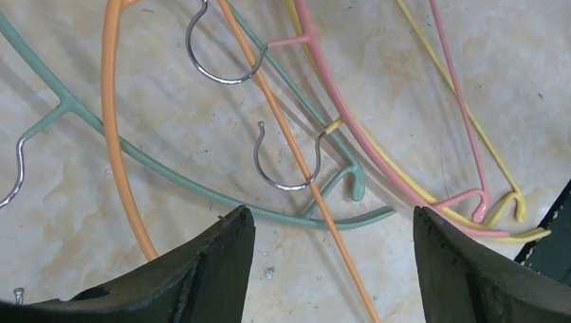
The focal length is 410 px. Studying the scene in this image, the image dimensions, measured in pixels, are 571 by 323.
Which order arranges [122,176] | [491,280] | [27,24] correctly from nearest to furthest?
[491,280], [122,176], [27,24]

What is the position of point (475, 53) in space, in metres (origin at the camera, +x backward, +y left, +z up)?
(-0.370, -0.180, 0.103)

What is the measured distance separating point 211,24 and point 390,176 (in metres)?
0.180

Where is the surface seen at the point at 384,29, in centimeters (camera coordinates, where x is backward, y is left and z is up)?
(-34.8, -8.6, 11.4)

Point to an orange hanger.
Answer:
[110, 127]

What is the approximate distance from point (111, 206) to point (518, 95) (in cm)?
36.8

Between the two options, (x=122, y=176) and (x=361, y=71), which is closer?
(x=122, y=176)

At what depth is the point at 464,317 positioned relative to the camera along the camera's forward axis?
8.8cm

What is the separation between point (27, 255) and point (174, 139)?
11.4 centimetres

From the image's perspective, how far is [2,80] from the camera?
0.277m

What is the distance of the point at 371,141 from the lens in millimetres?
323

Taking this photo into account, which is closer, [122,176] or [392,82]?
[122,176]

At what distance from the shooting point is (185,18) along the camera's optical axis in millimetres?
309

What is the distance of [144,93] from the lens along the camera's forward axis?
297mm

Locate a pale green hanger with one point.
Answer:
(66, 106)

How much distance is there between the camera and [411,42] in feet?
1.161

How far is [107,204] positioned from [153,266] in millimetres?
209

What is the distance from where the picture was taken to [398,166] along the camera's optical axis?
1.107 feet

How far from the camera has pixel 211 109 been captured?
307mm
